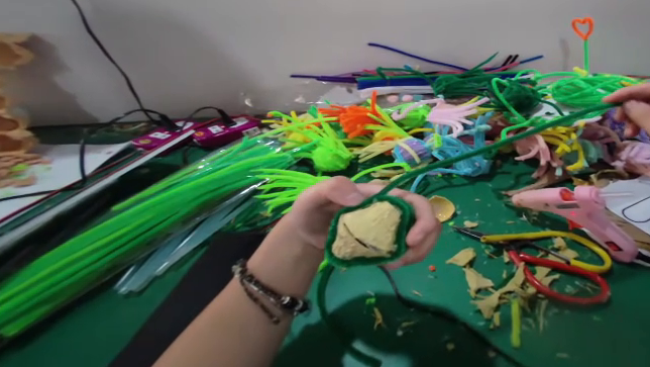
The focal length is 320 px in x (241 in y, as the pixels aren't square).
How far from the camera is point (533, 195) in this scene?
0.322 meters

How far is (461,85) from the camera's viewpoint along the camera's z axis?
17.48 inches

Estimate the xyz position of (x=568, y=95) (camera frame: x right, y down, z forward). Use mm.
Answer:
(303, -139, 323)

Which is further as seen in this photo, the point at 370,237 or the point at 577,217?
the point at 577,217

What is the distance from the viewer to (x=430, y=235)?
0.193m

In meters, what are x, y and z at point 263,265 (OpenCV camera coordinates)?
(-0.037, 0.070, 0.273)

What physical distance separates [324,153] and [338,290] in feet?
0.728

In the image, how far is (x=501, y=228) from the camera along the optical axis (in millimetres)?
361

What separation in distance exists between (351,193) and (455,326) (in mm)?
206

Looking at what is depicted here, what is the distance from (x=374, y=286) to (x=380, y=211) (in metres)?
0.200

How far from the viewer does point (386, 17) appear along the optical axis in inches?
31.29

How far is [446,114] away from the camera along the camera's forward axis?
1.375 feet

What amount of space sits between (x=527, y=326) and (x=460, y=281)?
72 millimetres

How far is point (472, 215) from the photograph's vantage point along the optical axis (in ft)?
1.261

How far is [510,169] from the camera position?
0.426m

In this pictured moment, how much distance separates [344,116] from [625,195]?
1.322 ft

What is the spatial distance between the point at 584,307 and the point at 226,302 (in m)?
0.287

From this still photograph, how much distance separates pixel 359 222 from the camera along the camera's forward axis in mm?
191

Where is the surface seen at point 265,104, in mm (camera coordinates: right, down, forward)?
(-117, -202, 664)
